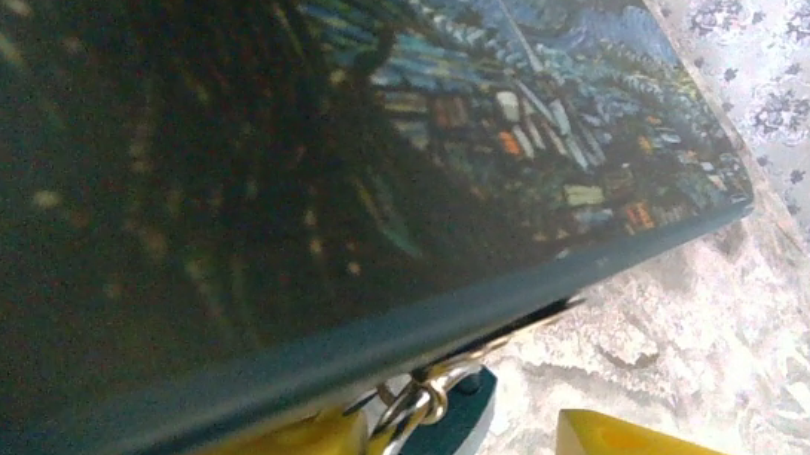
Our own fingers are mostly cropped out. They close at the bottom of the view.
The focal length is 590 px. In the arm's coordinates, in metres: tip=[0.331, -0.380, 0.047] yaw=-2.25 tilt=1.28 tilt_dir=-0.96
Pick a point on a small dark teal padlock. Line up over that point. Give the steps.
Small dark teal padlock: at (443, 440)
Going straight down, the gripper lands at: (461, 442)
Offset right in the image ≈ -0.006 m
Offset up in the image ≈ -0.002 m
Image right, in the arm's axes = (cos(yaw), sin(yaw)) = (cos(-2.25), sin(-2.25)) = (-0.628, -0.778)
Image up, in the arm's axes = (-sin(yaw), cos(yaw)) = (0.778, -0.628)
Move = offset right · image right + offset up · image up = -0.006 · (-0.628, -0.778) + (-0.002) · (0.778, -0.628) = (0.002, 0.006) m
New position = tip + move = (0.331, -0.380) + (0.002, 0.006) = (0.333, -0.374) m
Length of the move = √(0.002² + 0.006²) = 0.006 m
Lined up already (within 0.02 m)? 0.006 < 0.02, so yes
